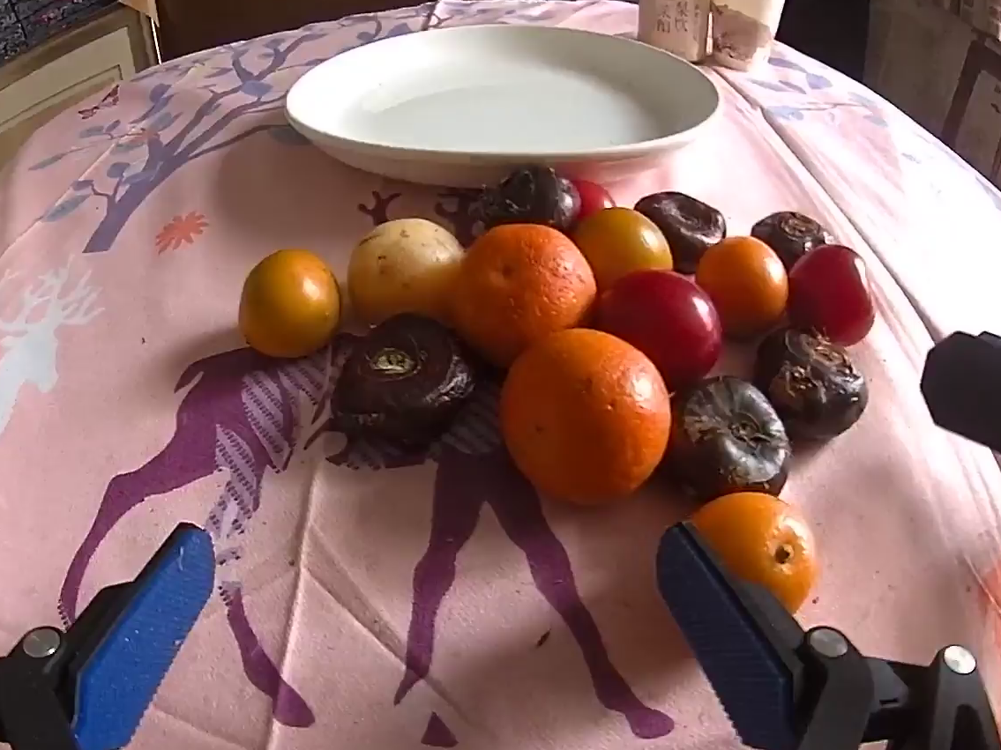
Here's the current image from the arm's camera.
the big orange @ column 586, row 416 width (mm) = 43
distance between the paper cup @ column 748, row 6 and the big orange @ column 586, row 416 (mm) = 433
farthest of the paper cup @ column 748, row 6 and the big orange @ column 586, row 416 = paper cup
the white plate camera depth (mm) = 311
